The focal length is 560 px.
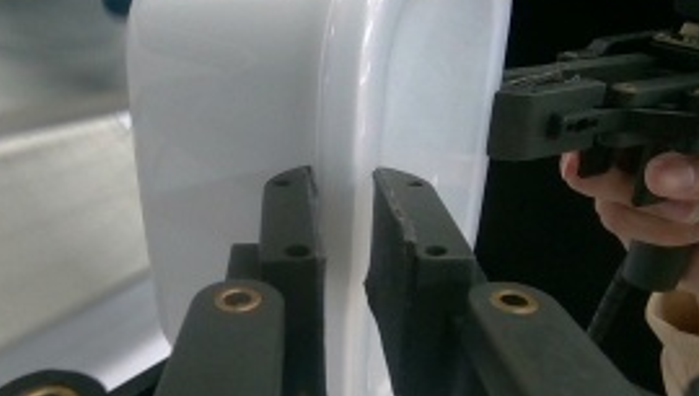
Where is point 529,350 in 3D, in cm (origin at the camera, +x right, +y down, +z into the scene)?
(2.1, 1.8, 6.7)

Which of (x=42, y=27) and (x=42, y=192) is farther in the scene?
(x=42, y=27)

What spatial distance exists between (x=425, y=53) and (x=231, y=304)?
12.7 cm

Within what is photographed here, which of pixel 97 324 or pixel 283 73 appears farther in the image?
pixel 97 324

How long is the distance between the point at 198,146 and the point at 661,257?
220 mm

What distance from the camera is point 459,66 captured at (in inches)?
7.57

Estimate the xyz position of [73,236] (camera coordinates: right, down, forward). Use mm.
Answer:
(-194, 27, 379)

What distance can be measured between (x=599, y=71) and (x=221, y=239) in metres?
0.16

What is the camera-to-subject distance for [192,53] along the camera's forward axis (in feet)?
0.49

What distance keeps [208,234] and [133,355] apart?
24.3 cm

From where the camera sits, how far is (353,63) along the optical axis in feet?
0.38

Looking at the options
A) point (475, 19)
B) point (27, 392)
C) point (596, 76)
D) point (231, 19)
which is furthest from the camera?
point (596, 76)

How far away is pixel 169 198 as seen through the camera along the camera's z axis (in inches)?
6.65

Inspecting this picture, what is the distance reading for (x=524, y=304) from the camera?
79mm

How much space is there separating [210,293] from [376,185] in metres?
0.05

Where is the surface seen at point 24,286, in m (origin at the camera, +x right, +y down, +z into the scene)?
(-0.205, 0.055, 0.335)

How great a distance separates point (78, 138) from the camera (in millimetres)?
446

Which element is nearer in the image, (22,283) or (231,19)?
(231,19)

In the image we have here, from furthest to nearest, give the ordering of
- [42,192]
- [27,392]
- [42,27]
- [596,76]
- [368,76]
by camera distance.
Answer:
[42,27] > [42,192] > [596,76] > [368,76] > [27,392]

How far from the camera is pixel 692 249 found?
269 millimetres

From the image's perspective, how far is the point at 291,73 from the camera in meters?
0.13

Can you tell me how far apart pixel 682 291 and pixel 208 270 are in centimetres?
25.2

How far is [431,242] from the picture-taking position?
3.46 inches
